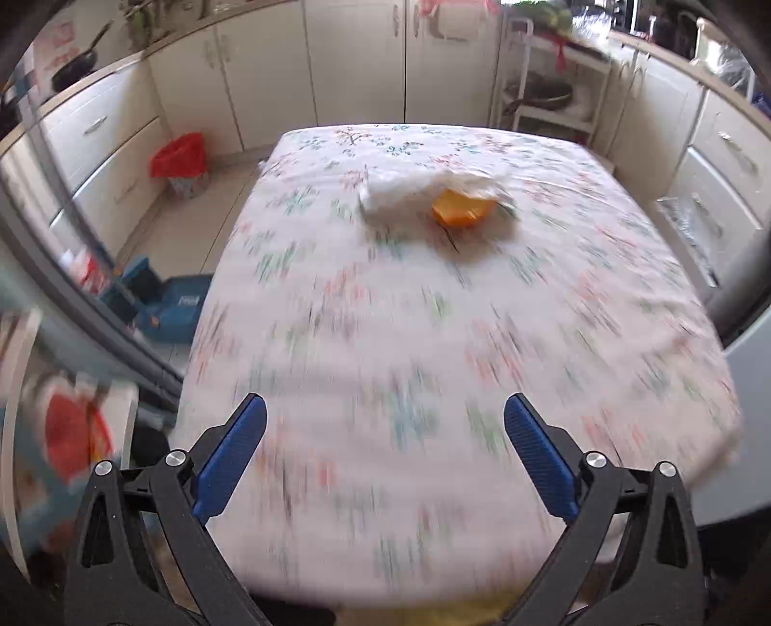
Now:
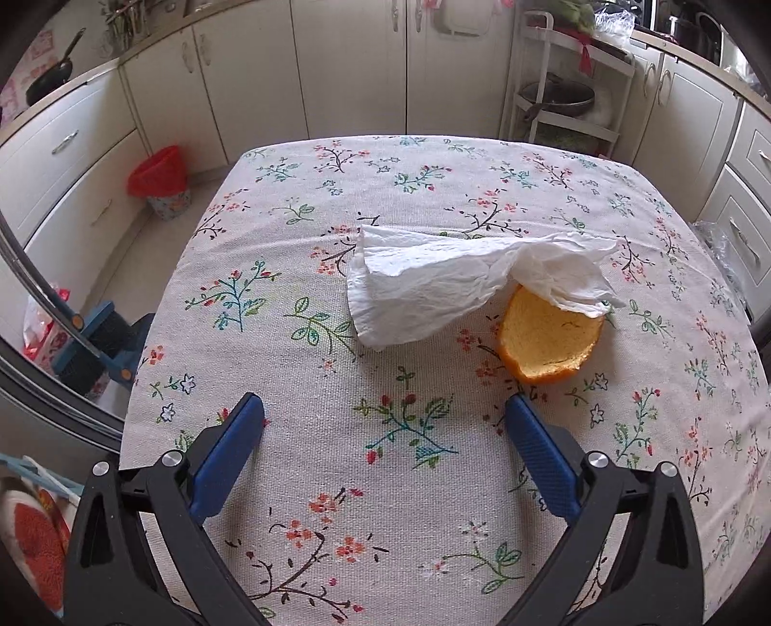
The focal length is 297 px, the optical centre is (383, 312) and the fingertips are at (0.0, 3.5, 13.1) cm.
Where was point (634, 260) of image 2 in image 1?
[545, 192]
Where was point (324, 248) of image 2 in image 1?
[345, 180]
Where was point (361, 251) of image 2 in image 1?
[367, 179]
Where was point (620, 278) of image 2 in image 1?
[527, 198]
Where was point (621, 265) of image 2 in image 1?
[530, 192]
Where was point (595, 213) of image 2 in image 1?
[522, 167]
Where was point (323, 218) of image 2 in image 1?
[344, 167]
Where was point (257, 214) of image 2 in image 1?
[303, 165]
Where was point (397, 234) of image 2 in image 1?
[388, 172]
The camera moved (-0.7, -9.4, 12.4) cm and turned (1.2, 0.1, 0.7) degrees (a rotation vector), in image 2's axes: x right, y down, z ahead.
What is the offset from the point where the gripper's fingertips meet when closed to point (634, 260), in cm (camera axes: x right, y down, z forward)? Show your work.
Match in image 1: (545, 192)
Lens distortion: too large to triangulate
Depth by eye ≈ 15.9 cm
Right of the camera ≈ 18.7 cm
Down from the camera ≈ -3.9 cm
From the fingertips = (right, down, depth) - fingertips = (18.7, -3.9, 15.9) - (0.0, 3.5, 13.1) = (18.7, -7.4, 2.8) cm
Between the fingers? no
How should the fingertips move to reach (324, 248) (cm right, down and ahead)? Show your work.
Match in image 1: (345, 180)
Lens distortion: too large to triangulate
Depth by eye ≈ 16.3 cm
Right of the camera ≈ -3.3 cm
Down from the camera ≈ -3.7 cm
From the fingertips = (right, down, depth) - fingertips = (-3.3, -3.7, 16.3) - (0.0, 3.5, 13.1) = (-3.3, -7.2, 3.2) cm
Between the fingers? no
